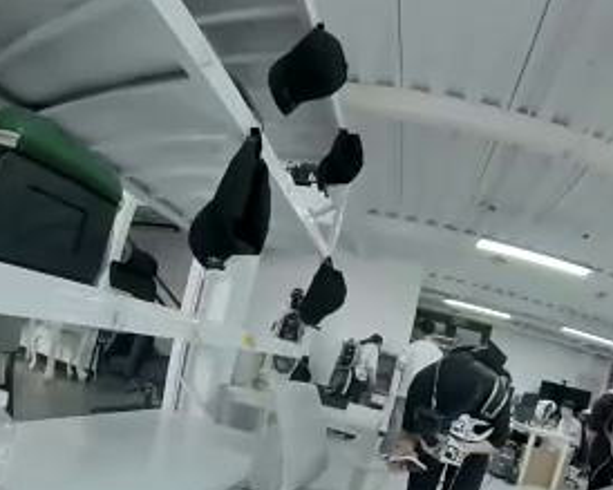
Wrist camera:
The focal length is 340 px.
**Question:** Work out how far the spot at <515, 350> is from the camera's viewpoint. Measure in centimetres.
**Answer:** Approx. 395.5 cm

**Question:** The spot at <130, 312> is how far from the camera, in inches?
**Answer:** Approx. 18.7 in

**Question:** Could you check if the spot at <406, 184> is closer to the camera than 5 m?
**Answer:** Yes

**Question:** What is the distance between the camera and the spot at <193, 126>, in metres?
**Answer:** Approx. 0.774 m

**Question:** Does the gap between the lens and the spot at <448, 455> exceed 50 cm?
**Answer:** Yes

